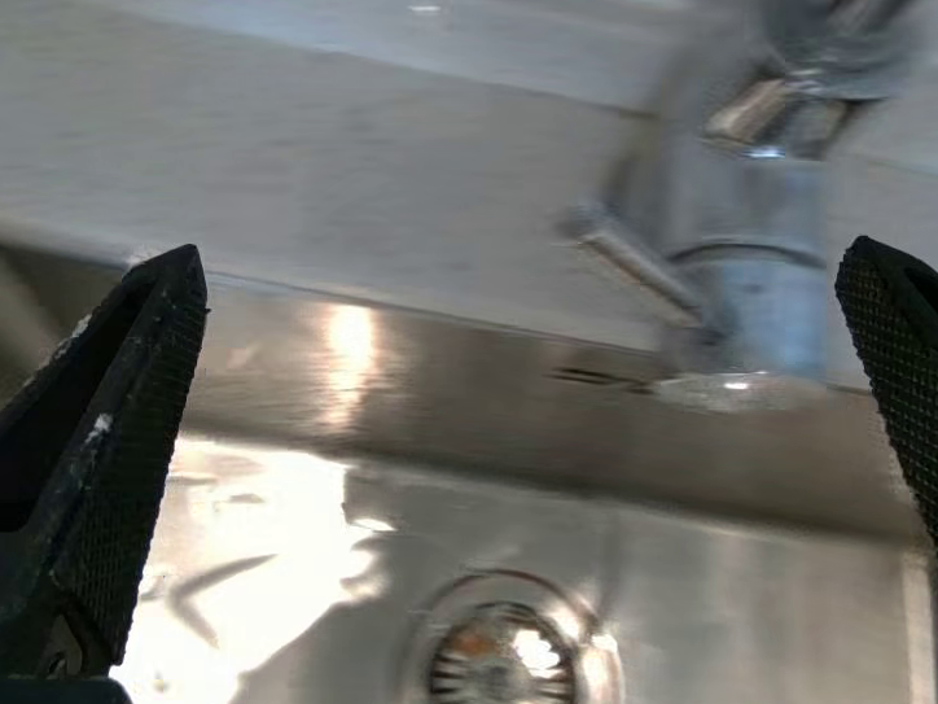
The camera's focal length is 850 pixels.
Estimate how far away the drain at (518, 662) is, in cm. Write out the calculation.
Physical size ≈ 12.0 cm
Edge pixels: (406, 662), (617, 662)
Size in the image = 617 − 406 = 211 px
Depth = focal length × physical size ÷ size in the image = 850 × 12.0 ÷ 211 = 48.3 cm
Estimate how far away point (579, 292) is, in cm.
33.4
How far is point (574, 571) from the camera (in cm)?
49.2
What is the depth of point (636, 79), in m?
0.349
